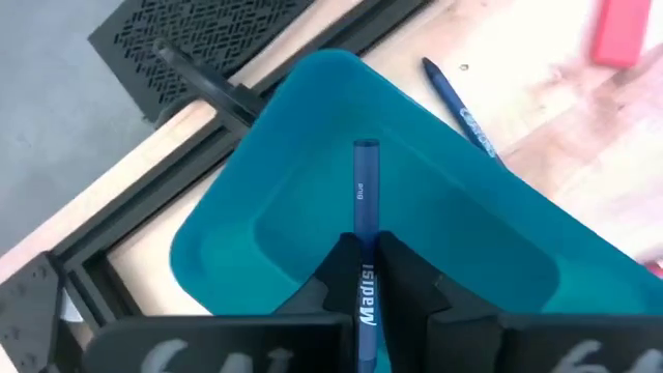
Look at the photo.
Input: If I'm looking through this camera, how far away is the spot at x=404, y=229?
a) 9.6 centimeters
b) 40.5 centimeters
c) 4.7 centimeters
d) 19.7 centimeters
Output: d)
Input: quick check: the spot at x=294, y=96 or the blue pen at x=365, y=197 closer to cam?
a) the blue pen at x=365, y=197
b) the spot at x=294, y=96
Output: a)
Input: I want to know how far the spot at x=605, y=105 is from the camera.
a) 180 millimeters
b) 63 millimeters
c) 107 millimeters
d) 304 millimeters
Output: a)
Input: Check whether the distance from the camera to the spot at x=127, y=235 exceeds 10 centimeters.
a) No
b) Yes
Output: b)
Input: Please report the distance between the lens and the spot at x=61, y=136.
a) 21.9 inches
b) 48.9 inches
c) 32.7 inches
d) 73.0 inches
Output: c)
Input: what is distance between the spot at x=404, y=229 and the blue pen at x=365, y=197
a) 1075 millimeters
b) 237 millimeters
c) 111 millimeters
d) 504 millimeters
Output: c)
